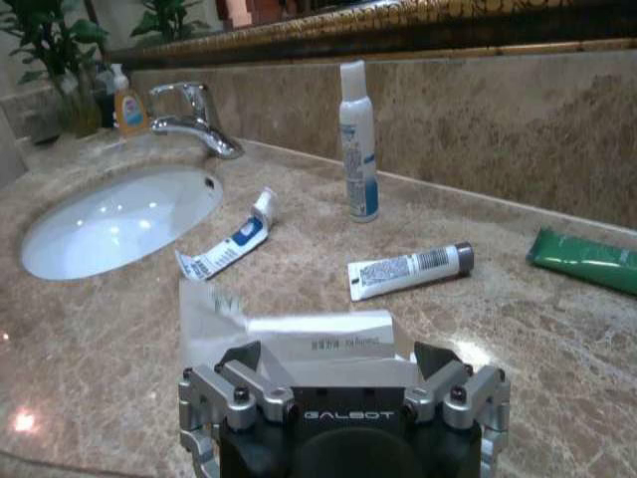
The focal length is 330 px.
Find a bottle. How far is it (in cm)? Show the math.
Location: (356, 115)
Endpoints: (341, 142), (373, 140)
Span in the image = sqrt((373 - 341)^2 + (142 - 140)^2) = 32 px
Physical span ≈ 3.6 cm
Distance from the camera = focal length * physical span / span in the image = 330 * 3.6 / 32 = 37.1 cm
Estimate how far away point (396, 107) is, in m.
0.454
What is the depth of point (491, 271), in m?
0.306
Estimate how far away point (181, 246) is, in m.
0.446
